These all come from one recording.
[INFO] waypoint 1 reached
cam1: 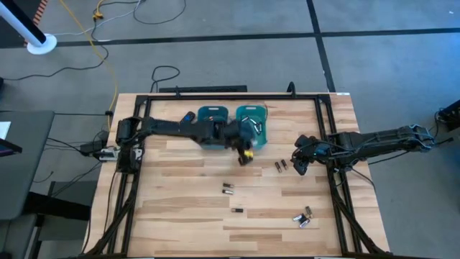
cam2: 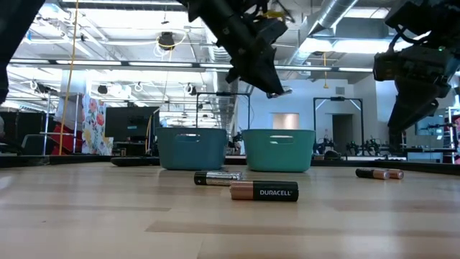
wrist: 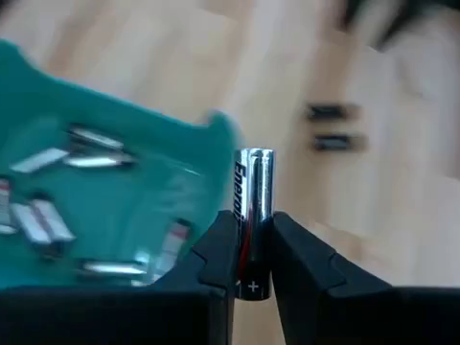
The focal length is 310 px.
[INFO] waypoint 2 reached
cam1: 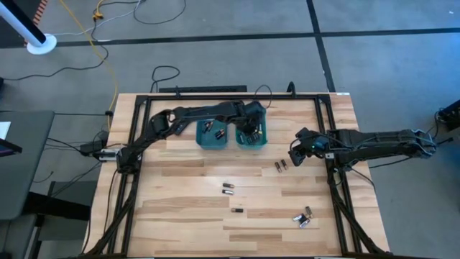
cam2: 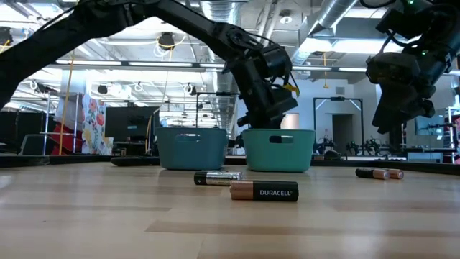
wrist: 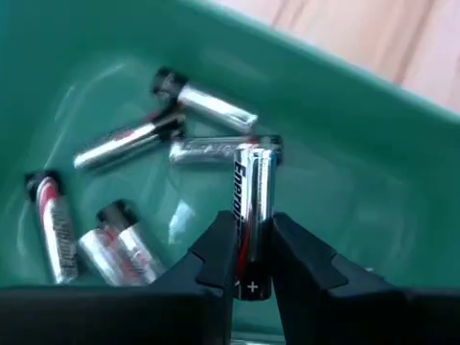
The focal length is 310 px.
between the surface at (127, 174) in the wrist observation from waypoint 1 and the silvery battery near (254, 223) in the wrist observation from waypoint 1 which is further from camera Ranking the surface at (127, 174) in the wrist observation from waypoint 1 and the silvery battery near (254, 223) in the wrist observation from waypoint 1 by depth, the farther comes out as the surface at (127, 174) in the wrist observation from waypoint 1.
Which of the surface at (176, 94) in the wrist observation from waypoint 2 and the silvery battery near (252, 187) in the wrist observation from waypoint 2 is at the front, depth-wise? Depth-wise, of the surface at (176, 94) in the wrist observation from waypoint 2 and the silvery battery near (252, 187) in the wrist observation from waypoint 2, the nearer is the silvery battery near (252, 187) in the wrist observation from waypoint 2.
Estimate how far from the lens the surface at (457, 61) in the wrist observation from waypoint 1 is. The distance from the camera to the surface at (457, 61) in the wrist observation from waypoint 1 is 328 mm.
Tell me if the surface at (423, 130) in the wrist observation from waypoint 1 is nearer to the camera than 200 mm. No.
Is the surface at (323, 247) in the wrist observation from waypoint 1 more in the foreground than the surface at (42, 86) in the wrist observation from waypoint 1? Yes.
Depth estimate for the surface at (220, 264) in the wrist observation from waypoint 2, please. The depth of the surface at (220, 264) in the wrist observation from waypoint 2 is 68 mm.
